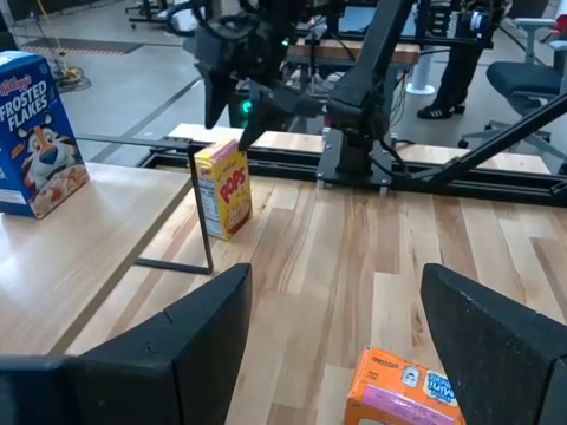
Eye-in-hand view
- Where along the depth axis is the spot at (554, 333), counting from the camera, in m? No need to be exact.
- Approximately 0.06 m.
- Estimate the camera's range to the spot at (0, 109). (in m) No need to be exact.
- Approximately 0.30 m.
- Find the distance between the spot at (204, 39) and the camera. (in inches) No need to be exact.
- Approximately 15 in.
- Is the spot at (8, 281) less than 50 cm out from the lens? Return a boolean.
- True
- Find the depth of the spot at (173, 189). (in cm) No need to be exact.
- Approximately 39 cm.
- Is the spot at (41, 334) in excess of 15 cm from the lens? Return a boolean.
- True
